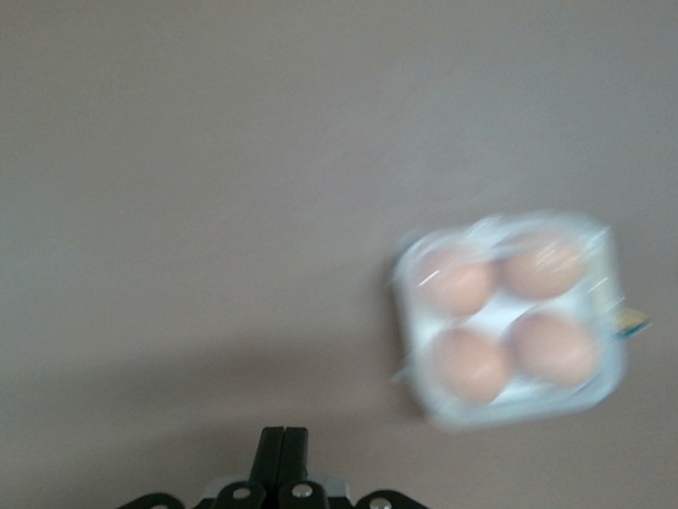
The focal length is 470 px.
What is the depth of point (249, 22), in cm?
28.6
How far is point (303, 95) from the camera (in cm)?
28.7
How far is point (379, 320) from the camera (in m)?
0.290
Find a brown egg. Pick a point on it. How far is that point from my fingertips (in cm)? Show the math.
Where the fingertips would meet: pixel (285, 455), depth ≈ 16.4 cm
Brown egg: pixel (556, 350), depth ≈ 23.3 cm
Ahead = object depth − fingertip depth = 23.3 − 16.4 = 6.9 cm
Right of the fingertips ≈ 13.0 cm
Down from the fingertips ≈ -2.5 cm
Total distance = √(ahead² + right² + down²) = √(6.9² + 13.0² + (-2.5)²) = 14.9 cm
